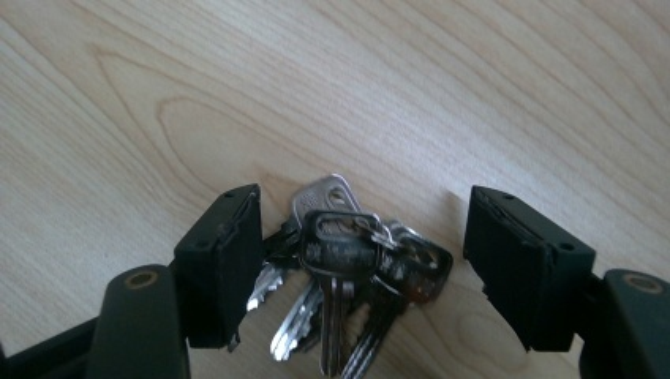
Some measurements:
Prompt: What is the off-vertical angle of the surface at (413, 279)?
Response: 84 degrees

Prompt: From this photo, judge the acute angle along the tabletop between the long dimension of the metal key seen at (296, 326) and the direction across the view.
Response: 56 degrees

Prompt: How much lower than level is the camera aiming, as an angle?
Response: 87 degrees

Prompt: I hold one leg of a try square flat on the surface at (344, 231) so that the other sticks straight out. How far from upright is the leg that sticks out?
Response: 11 degrees

